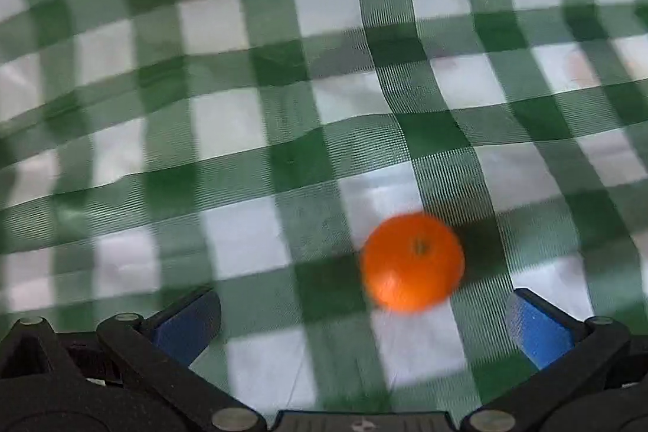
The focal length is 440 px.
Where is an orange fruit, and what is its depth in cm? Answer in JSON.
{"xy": [413, 259], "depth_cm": 16.2}
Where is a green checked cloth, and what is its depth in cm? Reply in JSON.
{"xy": [206, 35], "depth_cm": 21.7}
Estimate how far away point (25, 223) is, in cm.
19.3
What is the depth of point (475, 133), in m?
0.209
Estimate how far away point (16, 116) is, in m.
0.202
